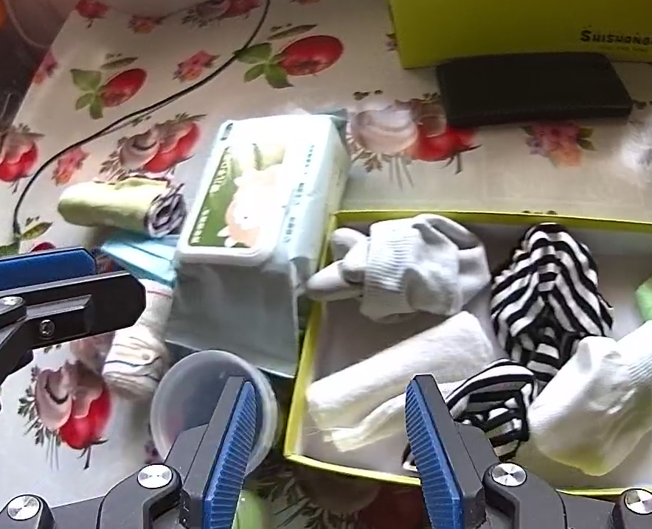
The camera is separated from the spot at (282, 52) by 0.438 m.
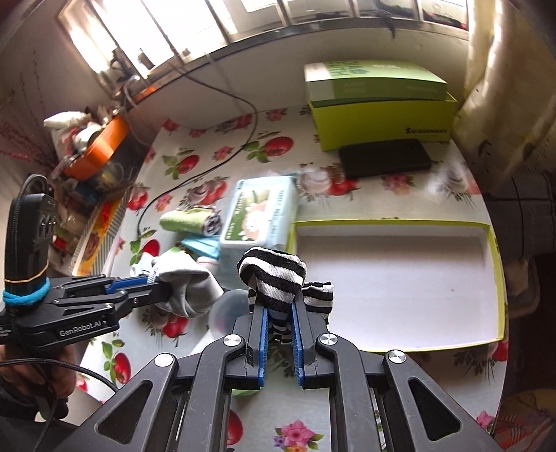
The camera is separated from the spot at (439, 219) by 0.260 m.
